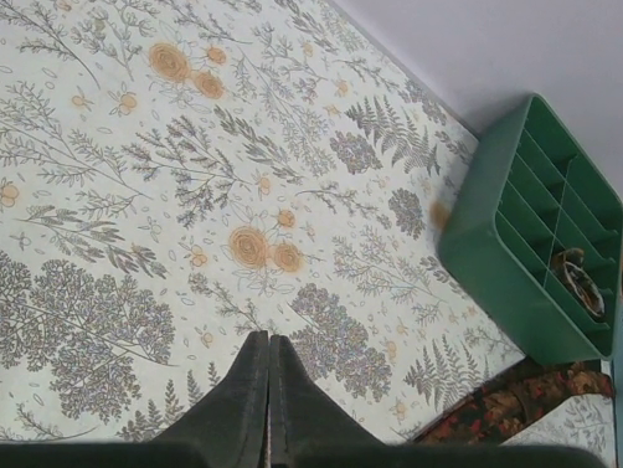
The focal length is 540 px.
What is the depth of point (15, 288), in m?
0.346
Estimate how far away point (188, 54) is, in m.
0.491
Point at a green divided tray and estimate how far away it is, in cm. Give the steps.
Location: (539, 207)
Opposite edges: (474, 157), (614, 335)
Size in the image = √((614 - 474)² + (335 - 157)²) = 226 px
Physical size ≈ 27.3 cm
Depth = focal length · physical size / size in the image = 540 · 27.3 / 226 = 65.2 cm
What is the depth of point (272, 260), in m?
0.475
